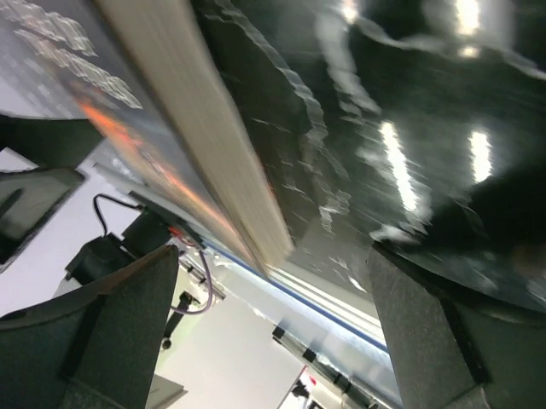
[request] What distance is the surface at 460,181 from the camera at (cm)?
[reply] 8.6 cm.
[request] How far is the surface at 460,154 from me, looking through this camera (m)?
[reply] Looks like 0.079 m.
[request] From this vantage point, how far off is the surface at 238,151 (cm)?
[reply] It's about 14.1 cm away.
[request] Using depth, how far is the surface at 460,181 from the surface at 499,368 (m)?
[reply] Close to 0.045 m.
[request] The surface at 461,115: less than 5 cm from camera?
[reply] no
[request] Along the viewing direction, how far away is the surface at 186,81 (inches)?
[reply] 4.2 in.
